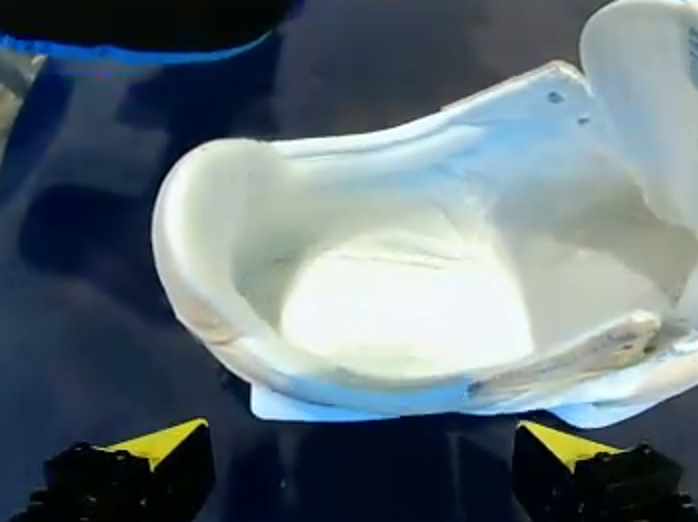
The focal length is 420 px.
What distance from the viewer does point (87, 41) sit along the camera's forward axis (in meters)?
0.065

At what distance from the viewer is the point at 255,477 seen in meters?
0.175

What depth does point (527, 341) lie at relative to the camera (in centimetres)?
16.6

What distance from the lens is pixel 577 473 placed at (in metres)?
0.073

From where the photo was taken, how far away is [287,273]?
0.172m

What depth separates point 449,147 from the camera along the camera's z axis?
0.130 m

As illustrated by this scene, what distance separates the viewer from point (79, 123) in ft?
0.878

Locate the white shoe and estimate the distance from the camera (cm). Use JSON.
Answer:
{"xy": [459, 285], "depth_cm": 17.2}

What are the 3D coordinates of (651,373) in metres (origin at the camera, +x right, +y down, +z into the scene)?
(0.116, 0.042, 0.127)

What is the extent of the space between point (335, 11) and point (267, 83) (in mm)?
90

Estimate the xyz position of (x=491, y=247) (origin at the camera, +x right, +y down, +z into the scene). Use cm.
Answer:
(6.0, -0.6, 17.1)

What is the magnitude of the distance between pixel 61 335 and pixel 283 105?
197 mm

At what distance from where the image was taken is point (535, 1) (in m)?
0.282

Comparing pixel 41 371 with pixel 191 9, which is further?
pixel 41 371

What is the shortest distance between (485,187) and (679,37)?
0.315 feet

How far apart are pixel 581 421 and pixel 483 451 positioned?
0.048 meters

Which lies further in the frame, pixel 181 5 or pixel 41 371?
pixel 41 371
